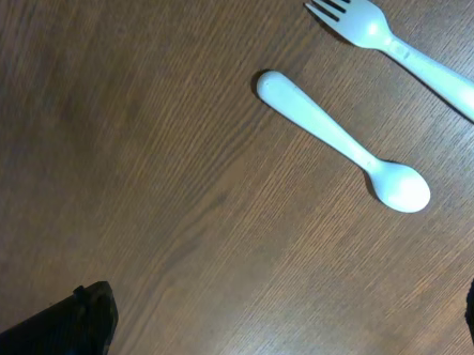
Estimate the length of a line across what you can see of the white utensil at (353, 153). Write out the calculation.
Actual size ≈ 15.5 cm
Edges: (257, 84), (425, 205)
Apparent size = sqrt((425 - 257)^2 + (205 - 84)^2) = 207 px
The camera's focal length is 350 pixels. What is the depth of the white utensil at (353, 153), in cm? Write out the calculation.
Distance = focal length * actual size / apparent size = 350 * 15.5 / 207 = 26.2 cm
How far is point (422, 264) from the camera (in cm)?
29.3
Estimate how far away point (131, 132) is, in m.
0.255
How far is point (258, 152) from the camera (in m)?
0.260
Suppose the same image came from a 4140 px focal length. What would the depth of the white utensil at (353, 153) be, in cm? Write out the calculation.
Distance = focal length * actual size / apparent size = 4140 * 15.5 / 207 = 310.0 cm
